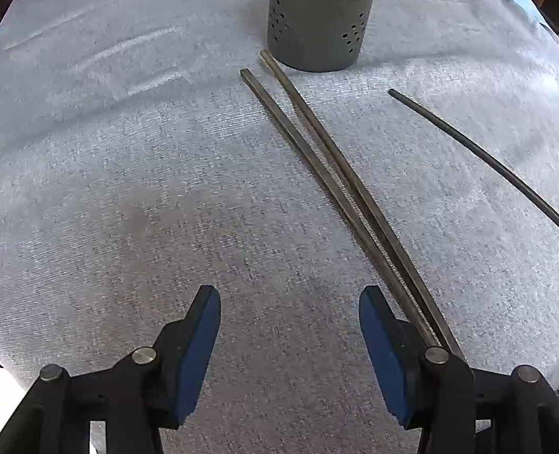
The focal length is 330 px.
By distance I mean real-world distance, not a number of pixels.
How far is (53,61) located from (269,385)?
1.017ft

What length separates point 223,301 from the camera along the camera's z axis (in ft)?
0.503

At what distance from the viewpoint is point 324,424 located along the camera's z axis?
0.133m

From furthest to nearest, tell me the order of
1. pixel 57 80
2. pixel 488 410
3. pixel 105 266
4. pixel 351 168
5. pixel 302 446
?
pixel 57 80
pixel 351 168
pixel 105 266
pixel 302 446
pixel 488 410

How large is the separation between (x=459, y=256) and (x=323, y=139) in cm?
10.8

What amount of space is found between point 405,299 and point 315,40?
16.8 centimetres

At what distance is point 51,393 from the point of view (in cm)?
5.8

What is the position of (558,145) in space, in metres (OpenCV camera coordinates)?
(0.261, -0.072, 0.214)

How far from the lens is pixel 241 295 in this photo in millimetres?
155

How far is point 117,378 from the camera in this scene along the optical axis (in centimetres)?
6.7

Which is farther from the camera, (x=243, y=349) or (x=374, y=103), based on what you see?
(x=374, y=103)

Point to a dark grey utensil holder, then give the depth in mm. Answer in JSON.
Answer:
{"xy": [321, 4], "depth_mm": 161}

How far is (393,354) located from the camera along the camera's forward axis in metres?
0.079

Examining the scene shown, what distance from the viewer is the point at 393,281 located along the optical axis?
16.0 centimetres

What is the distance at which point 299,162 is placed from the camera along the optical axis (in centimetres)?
18.4

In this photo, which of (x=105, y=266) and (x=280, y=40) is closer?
(x=105, y=266)

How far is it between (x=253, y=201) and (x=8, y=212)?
0.167 m

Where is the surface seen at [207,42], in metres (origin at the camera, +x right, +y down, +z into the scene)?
(-0.058, -0.145, 0.224)
